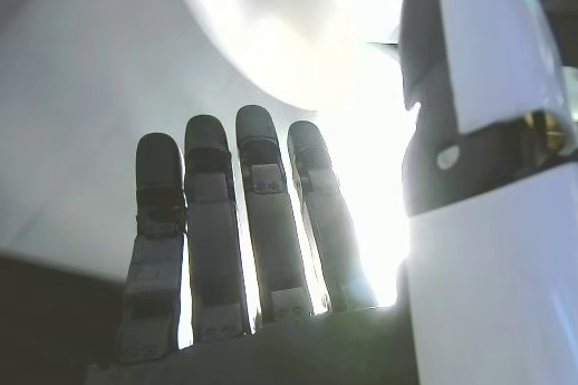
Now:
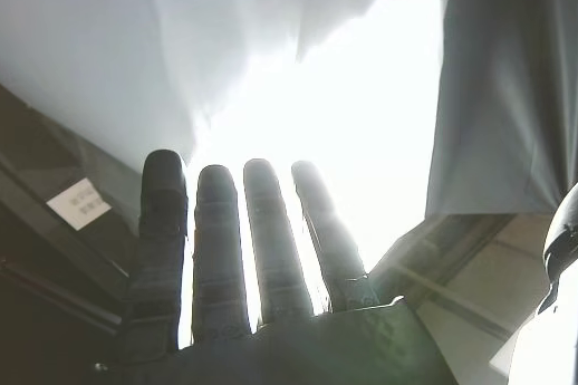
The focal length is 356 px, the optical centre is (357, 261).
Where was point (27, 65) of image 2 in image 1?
[71, 250]
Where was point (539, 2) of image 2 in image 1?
out of view
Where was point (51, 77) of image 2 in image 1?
[91, 248]
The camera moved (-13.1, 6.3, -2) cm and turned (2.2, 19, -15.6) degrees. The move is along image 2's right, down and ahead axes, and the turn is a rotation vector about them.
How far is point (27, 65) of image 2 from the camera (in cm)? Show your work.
In image 1: (71, 250)
Lens distortion: too large to triangulate
Depth by eye ~ 27.6 cm
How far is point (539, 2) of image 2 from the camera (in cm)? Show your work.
In image 1: out of view, so can't triangulate
Depth by eye ~ 85.5 cm
